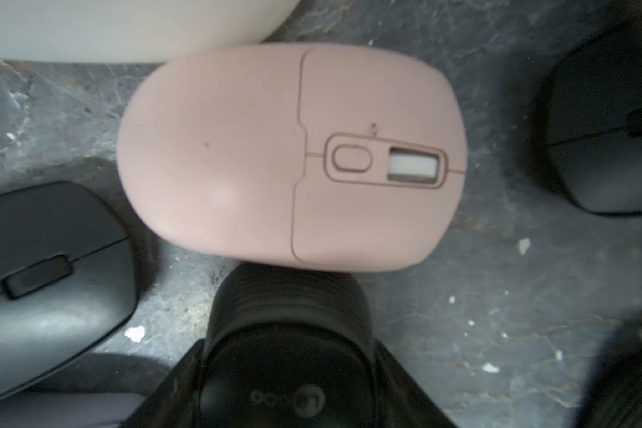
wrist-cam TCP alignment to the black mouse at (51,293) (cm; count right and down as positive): (-7.5, -3.5)
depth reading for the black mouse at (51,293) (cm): 7.4
